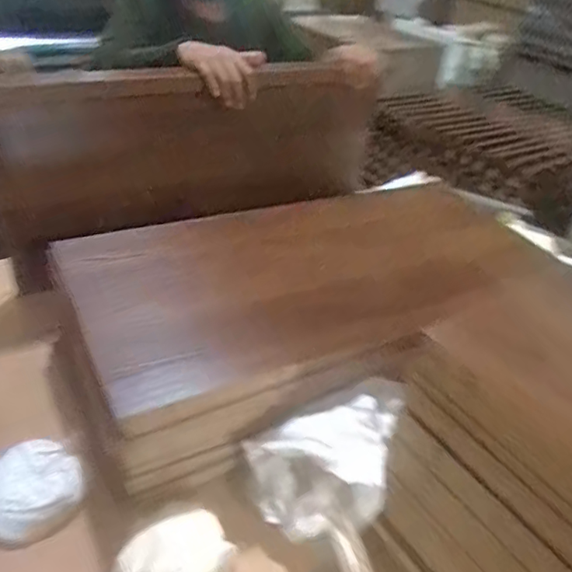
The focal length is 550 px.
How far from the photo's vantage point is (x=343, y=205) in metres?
0.907

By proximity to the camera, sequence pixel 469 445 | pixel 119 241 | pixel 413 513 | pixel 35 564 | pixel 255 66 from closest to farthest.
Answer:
pixel 469 445 → pixel 413 513 → pixel 35 564 → pixel 119 241 → pixel 255 66

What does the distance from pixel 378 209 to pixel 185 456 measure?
1.668 feet

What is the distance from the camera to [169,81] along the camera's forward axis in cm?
83.8

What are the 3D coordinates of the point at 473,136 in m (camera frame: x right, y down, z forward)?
(0.930, -0.741, 2.734)

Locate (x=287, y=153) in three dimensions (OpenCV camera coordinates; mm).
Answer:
(4, -252, 1049)

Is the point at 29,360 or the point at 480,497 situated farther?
the point at 29,360

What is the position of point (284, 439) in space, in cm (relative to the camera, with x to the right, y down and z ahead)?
(-0.1, 16.8, 60.5)

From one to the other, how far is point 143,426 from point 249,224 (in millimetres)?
388

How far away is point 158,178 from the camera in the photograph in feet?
3.406

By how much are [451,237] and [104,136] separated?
597 millimetres

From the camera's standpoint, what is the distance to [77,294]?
2.164ft

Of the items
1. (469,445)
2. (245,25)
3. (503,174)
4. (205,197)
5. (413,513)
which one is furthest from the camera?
(503,174)

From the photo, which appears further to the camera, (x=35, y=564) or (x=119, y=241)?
(x=119, y=241)

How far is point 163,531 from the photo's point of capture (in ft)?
1.820

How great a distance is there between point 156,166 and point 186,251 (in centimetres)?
30.7

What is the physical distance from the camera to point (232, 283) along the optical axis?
2.449ft

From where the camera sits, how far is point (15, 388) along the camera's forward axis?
80.5 centimetres

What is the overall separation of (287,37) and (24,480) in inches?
41.65

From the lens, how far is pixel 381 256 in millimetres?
821

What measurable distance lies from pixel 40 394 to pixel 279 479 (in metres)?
0.400

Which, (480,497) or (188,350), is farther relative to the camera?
(188,350)

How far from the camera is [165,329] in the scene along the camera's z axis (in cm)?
65.5
